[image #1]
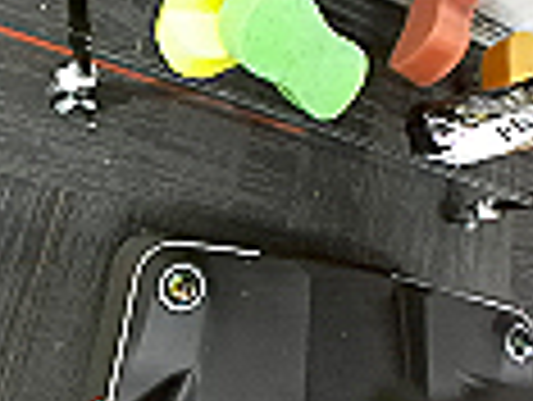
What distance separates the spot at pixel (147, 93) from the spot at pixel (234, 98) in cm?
~23.0 centimeters.
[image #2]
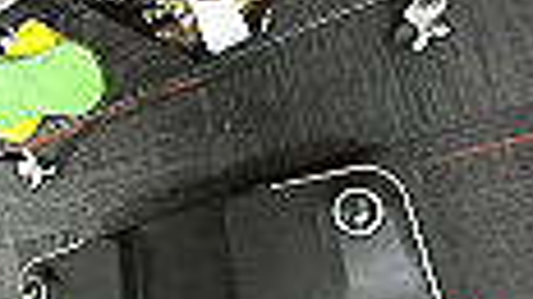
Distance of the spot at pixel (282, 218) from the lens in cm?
~50.8 centimeters.
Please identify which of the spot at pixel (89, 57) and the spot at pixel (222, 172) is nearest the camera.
The spot at pixel (89, 57).
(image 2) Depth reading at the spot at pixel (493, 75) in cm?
~70.3 centimeters.
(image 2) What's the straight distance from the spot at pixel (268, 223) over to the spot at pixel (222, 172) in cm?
~34.5 centimeters.
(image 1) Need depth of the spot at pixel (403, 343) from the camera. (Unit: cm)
~61.8 centimeters.
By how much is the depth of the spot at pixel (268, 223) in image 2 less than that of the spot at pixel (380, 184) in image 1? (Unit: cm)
44.6 centimeters.
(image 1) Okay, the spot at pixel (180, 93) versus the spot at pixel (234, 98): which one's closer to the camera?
The spot at pixel (234, 98).
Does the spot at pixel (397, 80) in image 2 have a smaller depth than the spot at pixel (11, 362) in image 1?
No.
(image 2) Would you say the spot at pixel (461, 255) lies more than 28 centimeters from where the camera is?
Yes.
